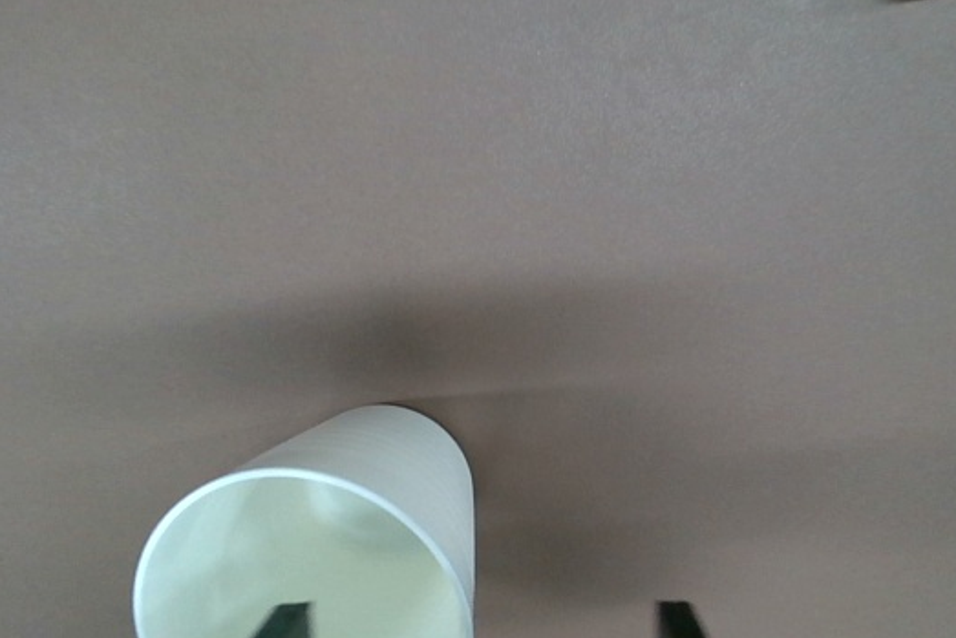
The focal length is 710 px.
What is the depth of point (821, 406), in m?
0.219
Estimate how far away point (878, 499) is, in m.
0.225
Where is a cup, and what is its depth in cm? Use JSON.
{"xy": [350, 518], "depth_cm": 23.0}
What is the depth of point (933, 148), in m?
0.200
